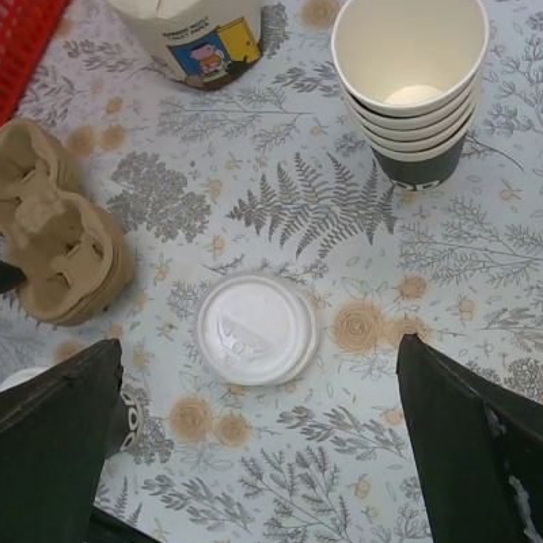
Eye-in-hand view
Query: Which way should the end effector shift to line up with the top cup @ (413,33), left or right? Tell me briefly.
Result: Confirmed: right.
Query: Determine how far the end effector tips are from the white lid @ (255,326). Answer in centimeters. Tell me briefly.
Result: Looks like 29.3 centimetres.
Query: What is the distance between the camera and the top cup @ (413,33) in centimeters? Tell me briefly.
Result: It's about 33.0 centimetres away.
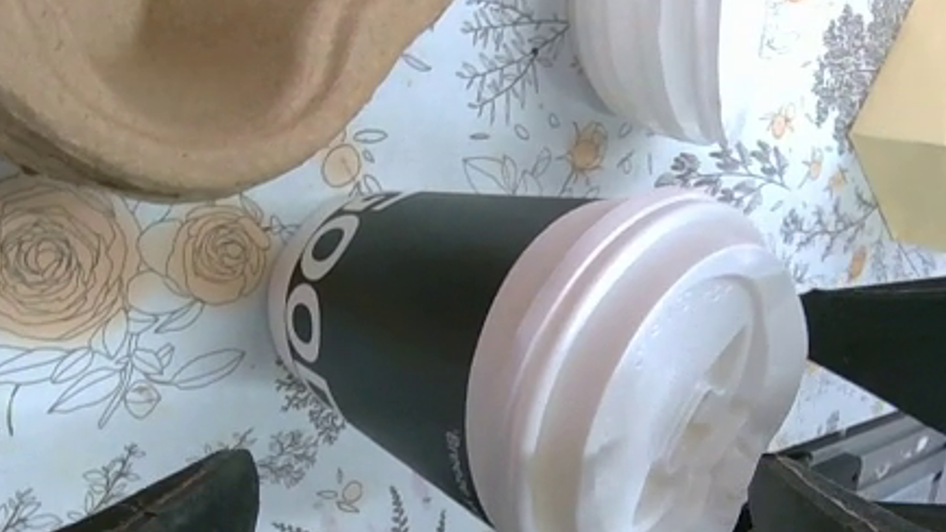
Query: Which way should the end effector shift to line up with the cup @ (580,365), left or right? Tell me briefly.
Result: Confirmed: right.
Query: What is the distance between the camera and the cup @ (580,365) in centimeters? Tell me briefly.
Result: It's about 14.8 centimetres away.
